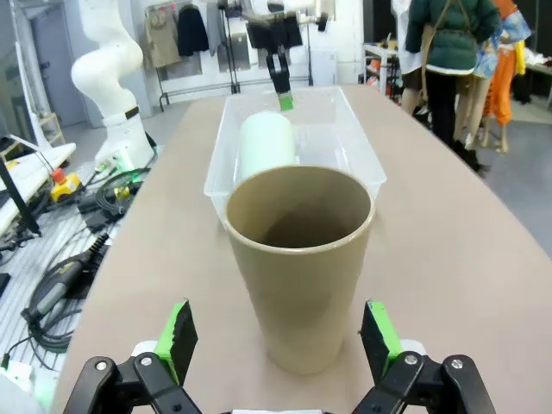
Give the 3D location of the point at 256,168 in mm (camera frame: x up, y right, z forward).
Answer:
(62, -24, 388)

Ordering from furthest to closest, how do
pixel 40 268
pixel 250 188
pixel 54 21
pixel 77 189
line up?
pixel 54 21
pixel 77 189
pixel 40 268
pixel 250 188

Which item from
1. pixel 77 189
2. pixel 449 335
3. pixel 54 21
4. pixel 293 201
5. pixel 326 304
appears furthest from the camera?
pixel 54 21

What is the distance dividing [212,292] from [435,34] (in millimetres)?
1853

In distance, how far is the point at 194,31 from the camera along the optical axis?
10.465 feet

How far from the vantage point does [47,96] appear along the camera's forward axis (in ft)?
12.11

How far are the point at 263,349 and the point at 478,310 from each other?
222 mm

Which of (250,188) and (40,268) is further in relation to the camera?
(40,268)

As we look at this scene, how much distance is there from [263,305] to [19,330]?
1.926 feet

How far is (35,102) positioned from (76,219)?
3206 millimetres

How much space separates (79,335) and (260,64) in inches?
155.21

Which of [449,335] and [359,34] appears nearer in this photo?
[449,335]

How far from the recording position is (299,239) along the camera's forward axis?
23.3 cm

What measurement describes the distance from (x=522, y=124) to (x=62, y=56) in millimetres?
6219

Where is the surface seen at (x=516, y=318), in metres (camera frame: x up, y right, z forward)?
(-0.106, 0.253, 0.250)

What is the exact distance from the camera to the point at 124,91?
749mm

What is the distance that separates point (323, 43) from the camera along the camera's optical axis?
3611 millimetres

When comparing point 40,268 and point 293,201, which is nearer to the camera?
point 293,201

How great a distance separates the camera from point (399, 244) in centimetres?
36.1

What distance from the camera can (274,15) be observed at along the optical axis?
415mm

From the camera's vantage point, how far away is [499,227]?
361 mm

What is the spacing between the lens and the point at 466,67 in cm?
144.5

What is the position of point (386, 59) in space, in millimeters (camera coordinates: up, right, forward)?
(1501, 1049, 2590)
